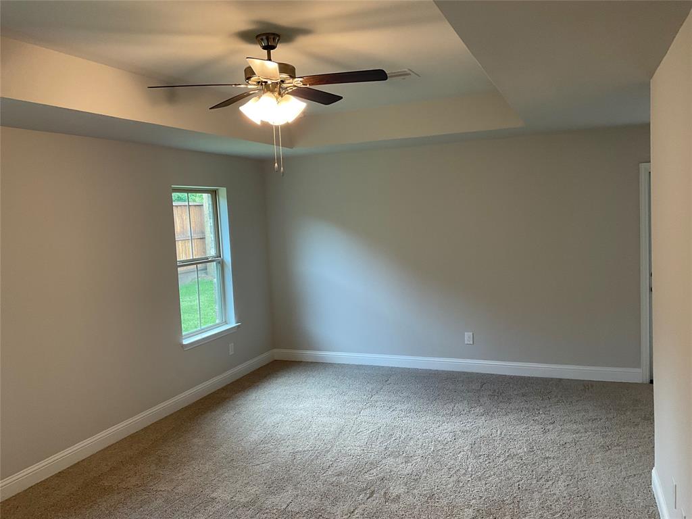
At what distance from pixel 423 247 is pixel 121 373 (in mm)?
2947

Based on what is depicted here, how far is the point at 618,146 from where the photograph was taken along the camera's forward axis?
4.72 metres

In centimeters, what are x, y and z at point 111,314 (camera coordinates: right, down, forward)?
(-173, 41, 406)

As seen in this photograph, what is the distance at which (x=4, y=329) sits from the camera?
3.29 metres

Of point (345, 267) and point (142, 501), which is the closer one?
point (142, 501)

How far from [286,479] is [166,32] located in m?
2.60

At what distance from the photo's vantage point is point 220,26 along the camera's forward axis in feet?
8.68

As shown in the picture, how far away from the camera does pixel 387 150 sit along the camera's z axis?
18.0ft

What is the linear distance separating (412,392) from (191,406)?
192cm

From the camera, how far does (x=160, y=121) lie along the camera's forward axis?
142 inches

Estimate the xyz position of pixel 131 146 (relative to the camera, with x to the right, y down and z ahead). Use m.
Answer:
(-1.65, -0.87, 4.23)

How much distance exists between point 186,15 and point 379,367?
4034mm

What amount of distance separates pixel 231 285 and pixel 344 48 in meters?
3.02

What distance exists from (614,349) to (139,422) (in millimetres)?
4057

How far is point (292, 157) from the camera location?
580 cm

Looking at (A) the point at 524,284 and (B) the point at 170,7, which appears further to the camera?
(A) the point at 524,284

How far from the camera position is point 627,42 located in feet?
7.14

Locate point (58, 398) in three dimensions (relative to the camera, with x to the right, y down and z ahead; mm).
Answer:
(-1890, 913, 3621)

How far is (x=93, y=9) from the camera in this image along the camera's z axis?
236 centimetres

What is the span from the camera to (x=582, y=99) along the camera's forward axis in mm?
3414

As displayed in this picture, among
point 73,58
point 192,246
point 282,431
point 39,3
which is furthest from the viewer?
point 192,246

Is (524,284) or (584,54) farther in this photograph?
(524,284)

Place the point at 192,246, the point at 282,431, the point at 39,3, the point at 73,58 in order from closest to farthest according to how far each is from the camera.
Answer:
the point at 39,3 < the point at 73,58 < the point at 282,431 < the point at 192,246
